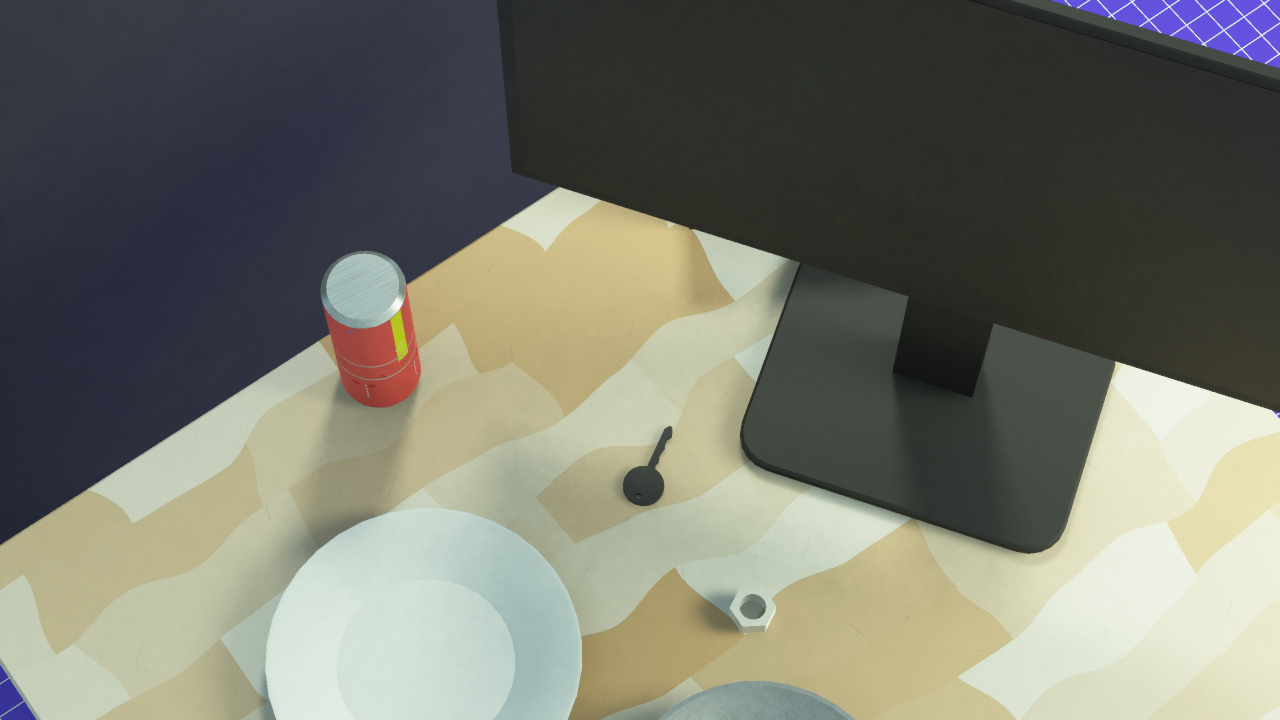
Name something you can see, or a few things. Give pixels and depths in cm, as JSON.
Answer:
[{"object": "nut", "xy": [752, 623], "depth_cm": 171.7}, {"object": "key", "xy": [647, 477], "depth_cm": 176.9}]

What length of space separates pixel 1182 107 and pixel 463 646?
1.987 feet

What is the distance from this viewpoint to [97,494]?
1.767 m

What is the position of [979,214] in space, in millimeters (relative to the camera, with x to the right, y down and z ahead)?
(192, -82, 1540)

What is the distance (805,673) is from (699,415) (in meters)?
0.188

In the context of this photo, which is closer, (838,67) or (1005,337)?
(838,67)

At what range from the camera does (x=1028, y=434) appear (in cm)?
177.4

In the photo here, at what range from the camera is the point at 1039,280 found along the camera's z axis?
1586 mm

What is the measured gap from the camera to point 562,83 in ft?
5.152

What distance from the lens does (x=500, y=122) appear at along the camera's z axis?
2437 mm

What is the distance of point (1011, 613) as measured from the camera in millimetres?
1735

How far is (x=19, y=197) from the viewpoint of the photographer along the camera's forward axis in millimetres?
2034

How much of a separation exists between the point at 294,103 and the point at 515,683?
0.654m

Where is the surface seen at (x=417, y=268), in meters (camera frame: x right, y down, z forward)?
(-0.210, -0.086, 2.569)

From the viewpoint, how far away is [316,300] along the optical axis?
2.487 meters

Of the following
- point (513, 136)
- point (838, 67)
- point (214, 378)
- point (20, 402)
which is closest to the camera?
point (838, 67)

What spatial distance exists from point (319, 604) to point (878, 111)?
506 mm

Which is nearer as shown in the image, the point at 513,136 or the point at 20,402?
the point at 513,136
